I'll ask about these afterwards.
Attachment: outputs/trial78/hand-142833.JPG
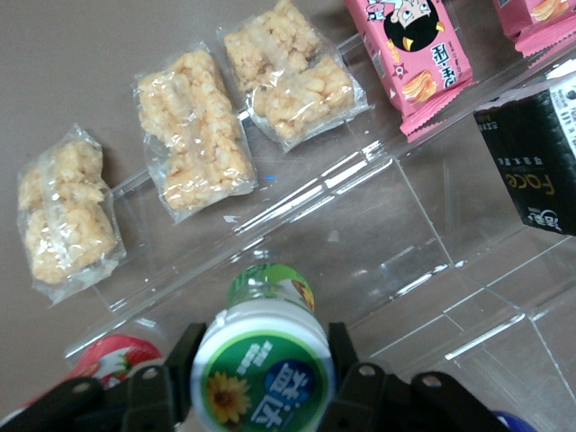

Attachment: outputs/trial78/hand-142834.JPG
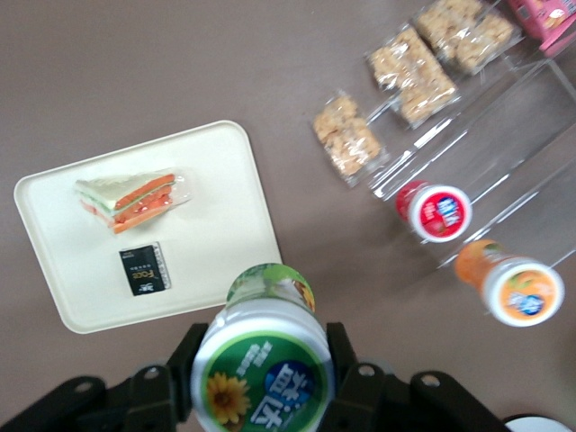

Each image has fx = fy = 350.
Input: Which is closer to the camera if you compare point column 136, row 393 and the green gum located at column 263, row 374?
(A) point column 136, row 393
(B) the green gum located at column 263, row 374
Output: (A) point column 136, row 393
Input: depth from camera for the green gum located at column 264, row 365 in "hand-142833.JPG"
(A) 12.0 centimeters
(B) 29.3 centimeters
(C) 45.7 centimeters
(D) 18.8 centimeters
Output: (A) 12.0 centimeters
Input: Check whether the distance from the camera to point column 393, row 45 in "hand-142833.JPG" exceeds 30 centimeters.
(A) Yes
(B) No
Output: (B) No
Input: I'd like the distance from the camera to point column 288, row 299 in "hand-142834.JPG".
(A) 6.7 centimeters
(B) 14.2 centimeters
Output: (B) 14.2 centimeters
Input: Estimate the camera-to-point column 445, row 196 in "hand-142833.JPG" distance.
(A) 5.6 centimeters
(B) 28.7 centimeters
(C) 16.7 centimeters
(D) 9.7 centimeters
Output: (B) 28.7 centimeters
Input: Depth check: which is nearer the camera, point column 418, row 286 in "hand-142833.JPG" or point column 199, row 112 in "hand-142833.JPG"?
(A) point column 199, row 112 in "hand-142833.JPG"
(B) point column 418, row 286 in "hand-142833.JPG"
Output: (A) point column 199, row 112 in "hand-142833.JPG"
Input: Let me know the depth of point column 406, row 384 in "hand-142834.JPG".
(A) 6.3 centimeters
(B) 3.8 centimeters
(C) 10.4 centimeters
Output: (C) 10.4 centimeters
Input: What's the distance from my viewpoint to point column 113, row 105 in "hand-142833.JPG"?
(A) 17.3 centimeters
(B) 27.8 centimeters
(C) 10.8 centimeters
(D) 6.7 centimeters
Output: (B) 27.8 centimeters
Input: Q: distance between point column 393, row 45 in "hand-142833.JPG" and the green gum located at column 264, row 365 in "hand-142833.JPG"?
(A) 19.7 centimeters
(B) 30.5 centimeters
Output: (A) 19.7 centimeters
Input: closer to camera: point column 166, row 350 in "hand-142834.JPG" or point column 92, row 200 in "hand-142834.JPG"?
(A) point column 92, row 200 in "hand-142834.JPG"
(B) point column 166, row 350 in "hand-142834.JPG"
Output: (A) point column 92, row 200 in "hand-142834.JPG"
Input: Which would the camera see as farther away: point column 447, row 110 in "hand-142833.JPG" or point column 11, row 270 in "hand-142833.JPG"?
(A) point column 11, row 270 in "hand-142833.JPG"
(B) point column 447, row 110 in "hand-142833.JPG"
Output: (A) point column 11, row 270 in "hand-142833.JPG"
